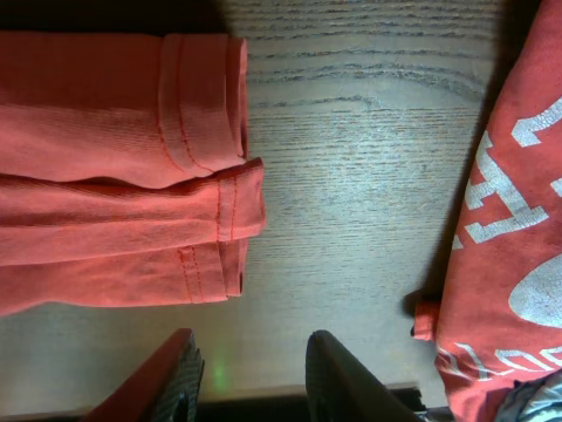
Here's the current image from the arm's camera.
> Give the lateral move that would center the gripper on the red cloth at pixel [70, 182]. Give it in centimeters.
About 6.6 cm left.
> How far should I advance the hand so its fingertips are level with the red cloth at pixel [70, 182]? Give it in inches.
That'd be 2.3 in.
